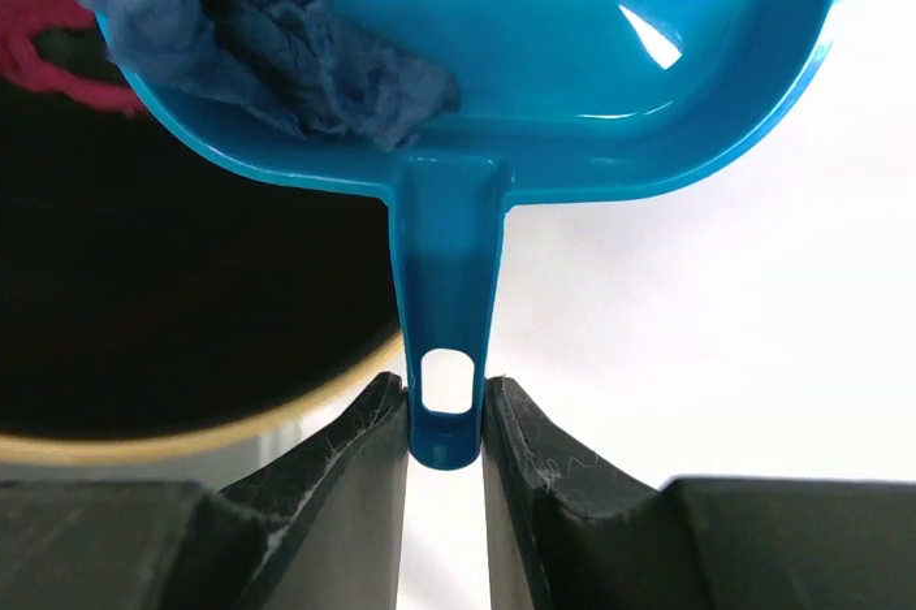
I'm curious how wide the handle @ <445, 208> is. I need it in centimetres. About 1.9 centimetres, judging by the image.
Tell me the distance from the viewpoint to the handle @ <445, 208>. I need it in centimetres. Roughly 10.6 centimetres from the viewpoint.
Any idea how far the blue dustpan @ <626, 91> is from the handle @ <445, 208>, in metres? It comes to 0.042 metres.
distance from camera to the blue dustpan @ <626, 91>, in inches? Estimated at 4.3 inches.
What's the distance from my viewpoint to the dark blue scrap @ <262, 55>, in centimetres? It's about 10.2 centimetres away.
